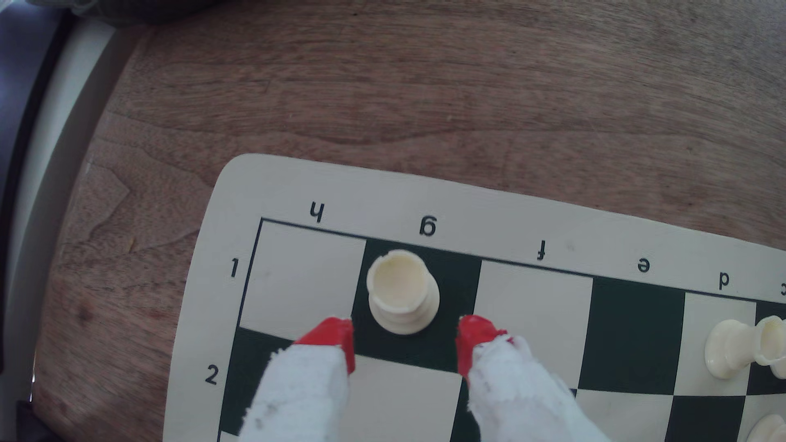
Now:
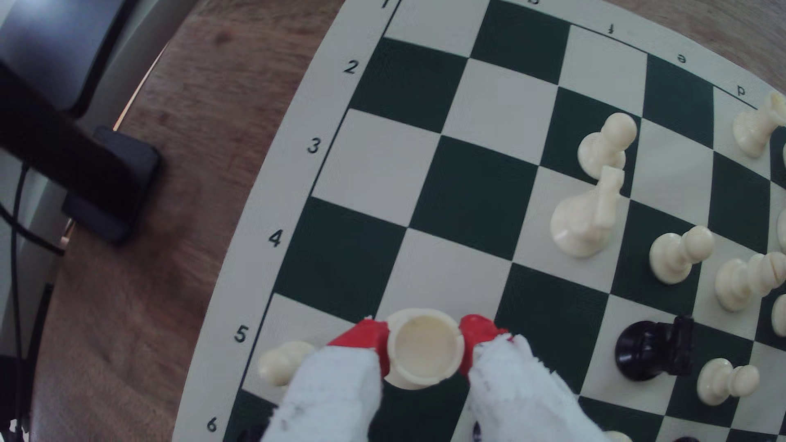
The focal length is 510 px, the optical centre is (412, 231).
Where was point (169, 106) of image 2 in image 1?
[64, 394]
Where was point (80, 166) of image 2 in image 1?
out of view
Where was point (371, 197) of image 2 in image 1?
out of view
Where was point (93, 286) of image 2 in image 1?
out of view
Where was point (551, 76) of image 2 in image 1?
[453, 359]
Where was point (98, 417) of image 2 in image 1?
out of view
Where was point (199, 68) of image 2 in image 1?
[75, 353]
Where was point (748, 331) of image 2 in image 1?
out of view
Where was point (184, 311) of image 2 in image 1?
out of view
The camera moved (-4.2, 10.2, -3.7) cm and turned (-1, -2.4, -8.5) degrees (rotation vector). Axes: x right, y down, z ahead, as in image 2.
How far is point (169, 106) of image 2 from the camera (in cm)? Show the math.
Match in image 1: (64, 394)
Lens distortion: too large to triangulate
Estimated depth: about 19.6 cm
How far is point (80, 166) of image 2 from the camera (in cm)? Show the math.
Match in image 1: out of view, so can't triangulate
Estimated depth: about 15.4 cm
